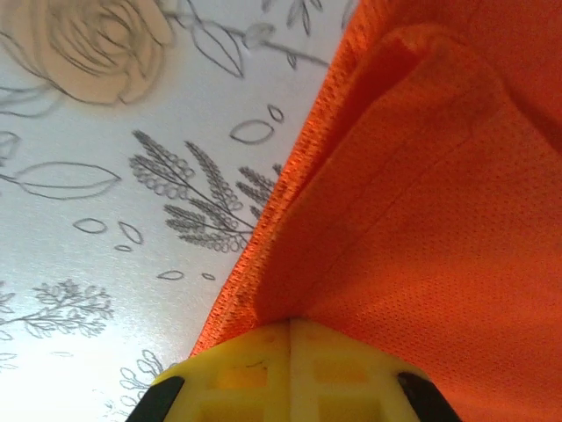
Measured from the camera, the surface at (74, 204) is 7.5 cm away.
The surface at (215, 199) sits 7.8 cm from the camera.
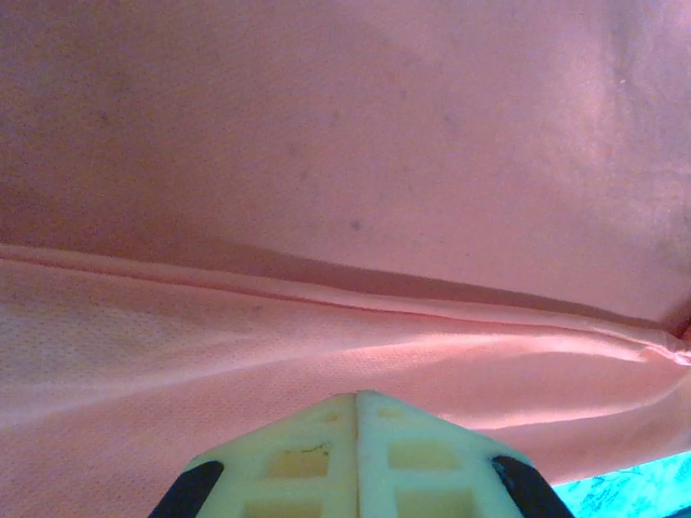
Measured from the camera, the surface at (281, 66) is 11.2 cm away.
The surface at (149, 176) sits 10.5 cm from the camera.
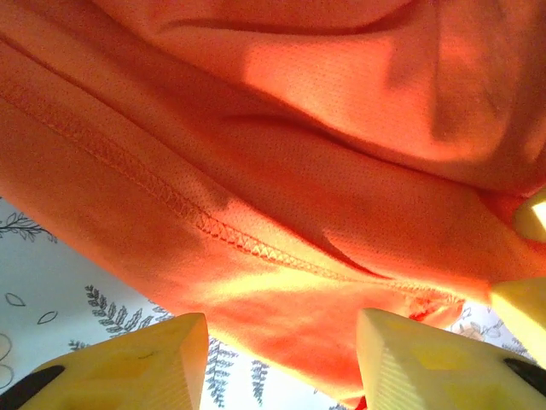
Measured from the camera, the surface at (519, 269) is 14.0 cm away.
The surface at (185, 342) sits 7.5 cm from the camera.
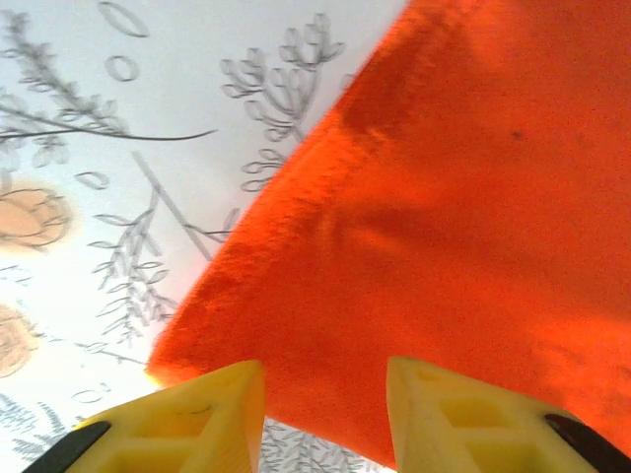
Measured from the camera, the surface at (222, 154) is 11.0 cm away.
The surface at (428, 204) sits 13.1 cm from the camera.
